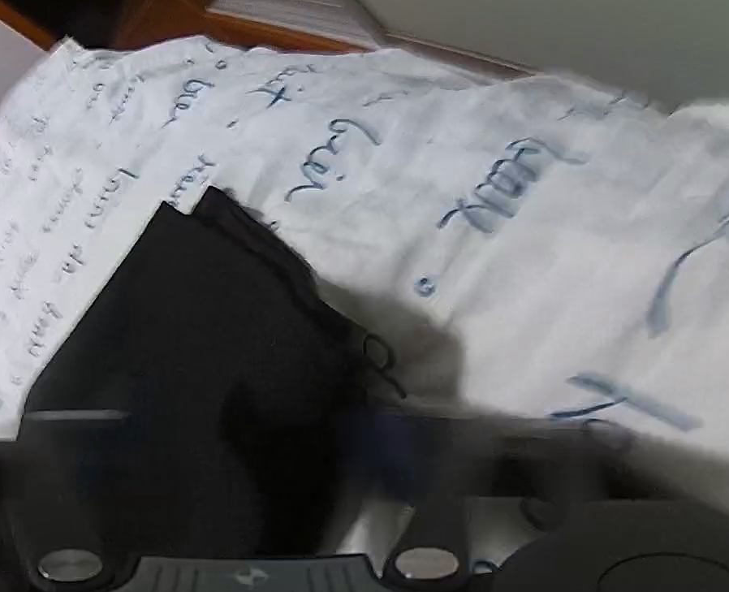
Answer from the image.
(1) How much distance separates the camera from point (131,219)? Use inches.
Solution: roughly 9.6 inches
(2) Estimate depth: point (438,531). Use inches.
Solution: roughly 2.6 inches
(3) Point (340,141) and point (131,219): distance? Use inches.
Solution: roughly 4.5 inches
(4) What's the 3D distance point (29,52) to point (438,531)? Use inches.
Solution: roughly 106.9 inches
(5) Distance from point (239,118) to point (409,23)? Use inches.
Solution: roughly 23.7 inches
(6) whats closer to the camera point (409,23) or point (29,52)
Solution: point (409,23)
